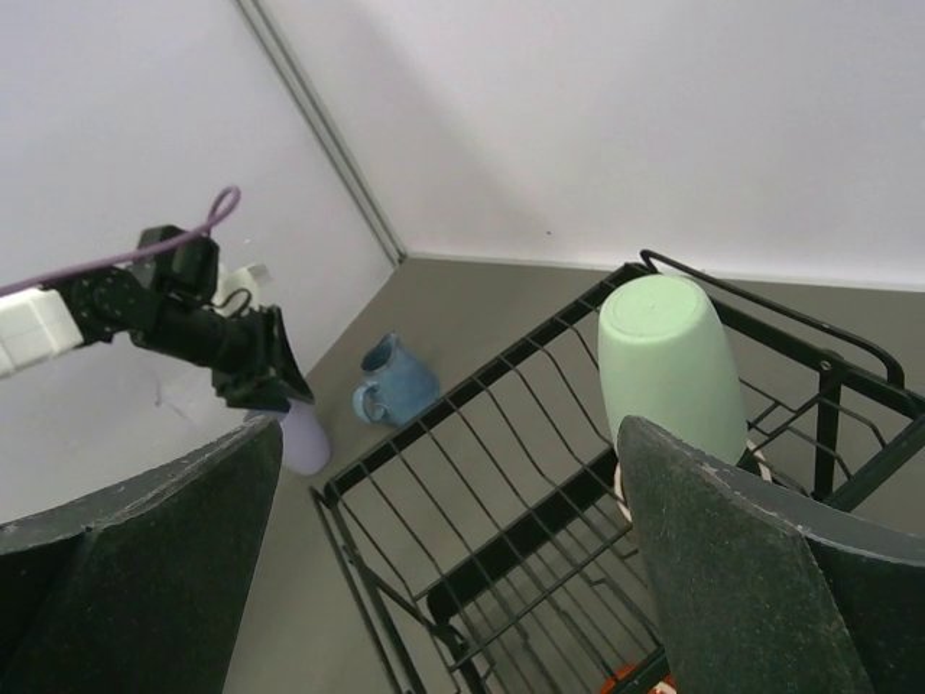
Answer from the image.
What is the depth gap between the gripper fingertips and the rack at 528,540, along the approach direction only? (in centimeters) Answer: around 11.6 cm
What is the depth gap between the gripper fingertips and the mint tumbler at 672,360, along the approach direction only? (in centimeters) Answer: around 8.8 cm
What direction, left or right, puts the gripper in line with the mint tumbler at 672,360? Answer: right
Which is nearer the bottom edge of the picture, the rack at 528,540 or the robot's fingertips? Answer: the rack at 528,540
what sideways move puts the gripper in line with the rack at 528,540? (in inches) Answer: right 2.5 in
